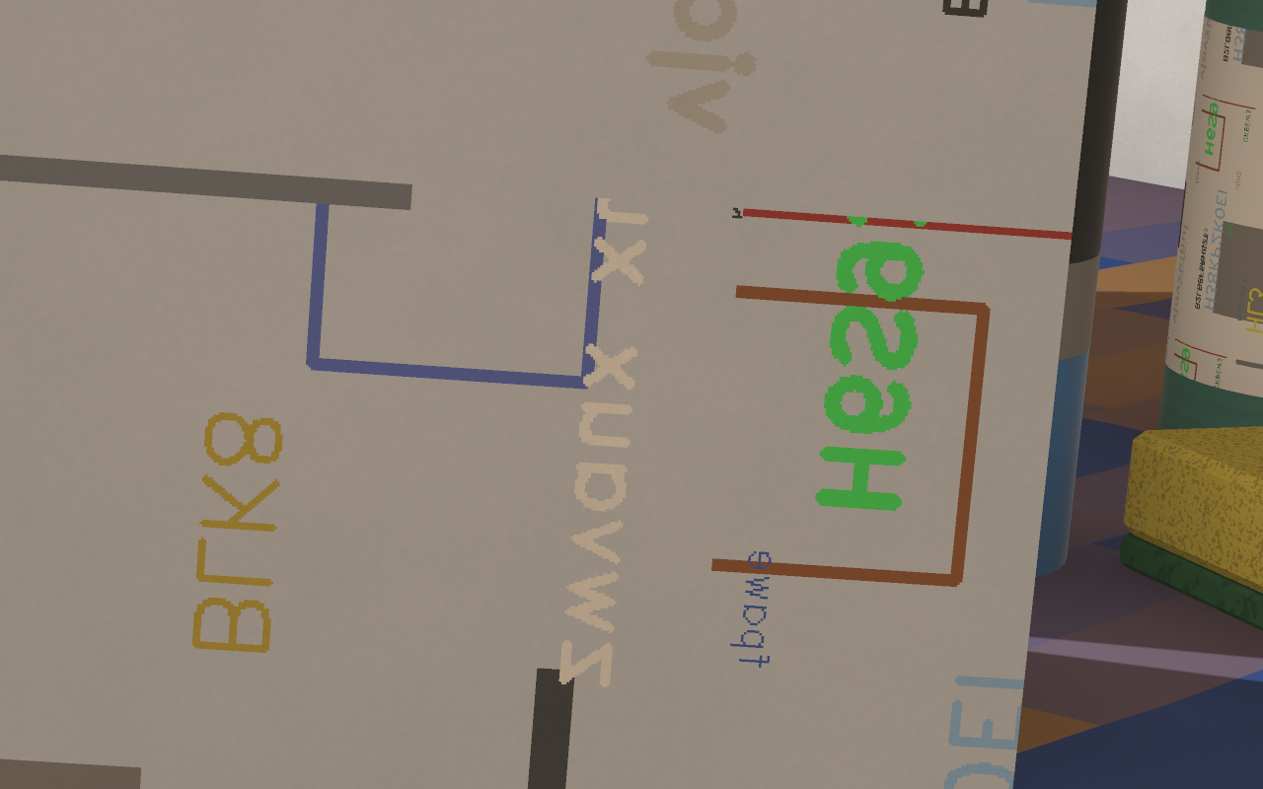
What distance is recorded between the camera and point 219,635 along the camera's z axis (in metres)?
0.39

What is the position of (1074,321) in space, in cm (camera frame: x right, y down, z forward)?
(7.9, -1.3, 68.3)

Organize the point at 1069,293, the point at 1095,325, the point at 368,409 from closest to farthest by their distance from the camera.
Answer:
the point at 368,409, the point at 1069,293, the point at 1095,325

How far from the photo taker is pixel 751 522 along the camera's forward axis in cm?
39.0

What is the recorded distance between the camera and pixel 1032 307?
38.7 cm

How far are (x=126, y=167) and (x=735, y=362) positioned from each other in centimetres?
6.4

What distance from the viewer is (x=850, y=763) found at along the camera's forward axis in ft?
1.30

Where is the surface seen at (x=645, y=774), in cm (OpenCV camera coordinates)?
(0.1, 3.9, 39.5)

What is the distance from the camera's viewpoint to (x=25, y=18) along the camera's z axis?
1.233 feet

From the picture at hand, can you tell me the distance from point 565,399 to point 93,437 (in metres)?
0.05

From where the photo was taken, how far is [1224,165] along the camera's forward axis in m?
0.79

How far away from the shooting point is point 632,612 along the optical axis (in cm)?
39.2

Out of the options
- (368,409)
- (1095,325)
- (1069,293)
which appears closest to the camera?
(368,409)

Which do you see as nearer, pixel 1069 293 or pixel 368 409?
pixel 368 409

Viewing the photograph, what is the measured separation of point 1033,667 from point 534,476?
25.8 centimetres

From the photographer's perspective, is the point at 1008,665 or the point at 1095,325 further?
the point at 1095,325

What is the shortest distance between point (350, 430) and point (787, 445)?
1.74 inches

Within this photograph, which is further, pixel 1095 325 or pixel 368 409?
pixel 1095 325

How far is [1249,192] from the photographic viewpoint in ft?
2.58

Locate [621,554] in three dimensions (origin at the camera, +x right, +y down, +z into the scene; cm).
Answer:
(-0.1, 1.6, 39.0)

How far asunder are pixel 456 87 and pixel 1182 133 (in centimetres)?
81.6

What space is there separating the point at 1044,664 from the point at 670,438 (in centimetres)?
25.8

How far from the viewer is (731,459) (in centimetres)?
38.9
